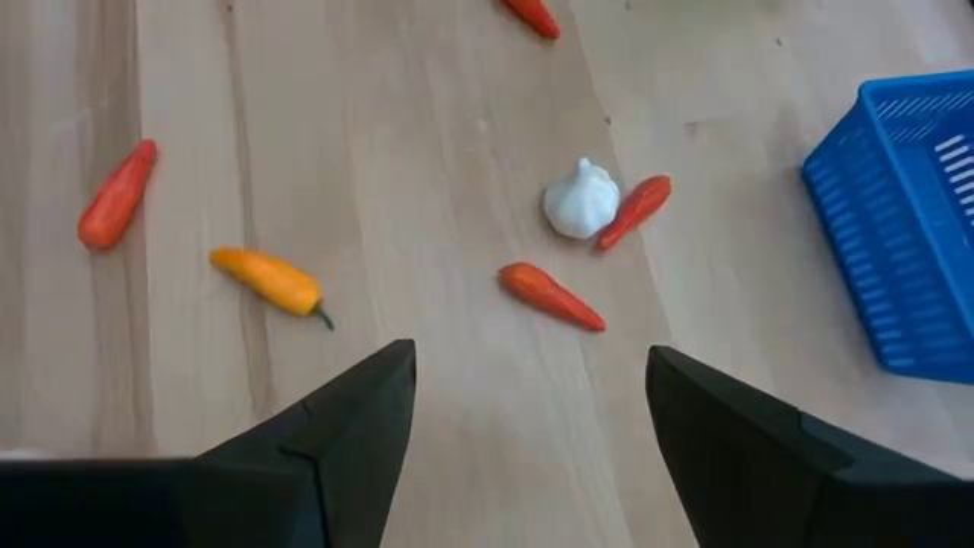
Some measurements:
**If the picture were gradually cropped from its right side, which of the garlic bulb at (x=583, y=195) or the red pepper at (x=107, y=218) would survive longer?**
the red pepper

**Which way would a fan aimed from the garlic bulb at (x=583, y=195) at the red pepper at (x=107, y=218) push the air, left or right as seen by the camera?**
left

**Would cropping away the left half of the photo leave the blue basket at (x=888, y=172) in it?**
yes

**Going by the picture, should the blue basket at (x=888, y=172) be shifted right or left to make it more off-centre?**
right

